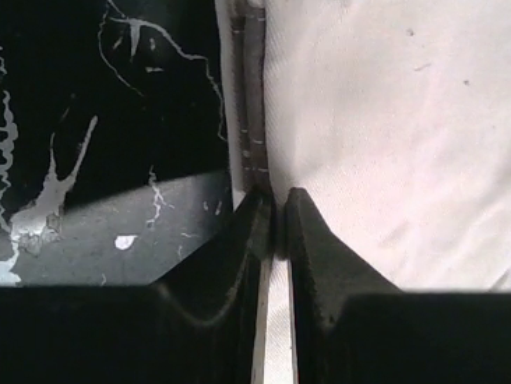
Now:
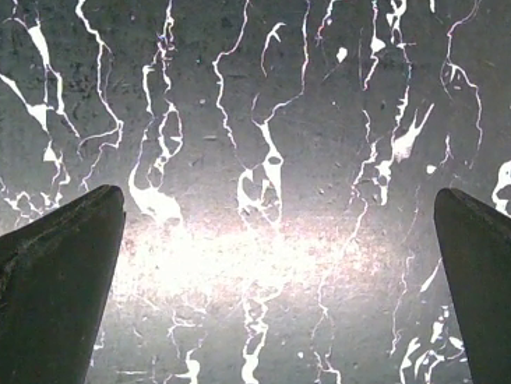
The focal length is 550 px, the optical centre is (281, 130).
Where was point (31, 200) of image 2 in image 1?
out of view
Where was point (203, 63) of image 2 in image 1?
out of view
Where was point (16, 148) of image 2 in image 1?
out of view
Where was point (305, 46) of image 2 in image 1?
out of view
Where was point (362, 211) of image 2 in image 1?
out of view
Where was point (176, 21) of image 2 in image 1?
out of view
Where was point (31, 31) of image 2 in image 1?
out of view
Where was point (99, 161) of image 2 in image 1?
out of view
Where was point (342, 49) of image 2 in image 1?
out of view
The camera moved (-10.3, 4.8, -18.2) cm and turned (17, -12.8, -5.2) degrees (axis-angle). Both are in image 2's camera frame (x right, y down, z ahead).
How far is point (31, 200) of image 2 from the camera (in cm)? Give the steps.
Same point in image 1: out of view, so can't triangulate
Depth ≈ 25.4 cm
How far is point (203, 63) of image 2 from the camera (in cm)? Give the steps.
Same point in image 1: out of view, so can't triangulate
Depth ≈ 26.6 cm
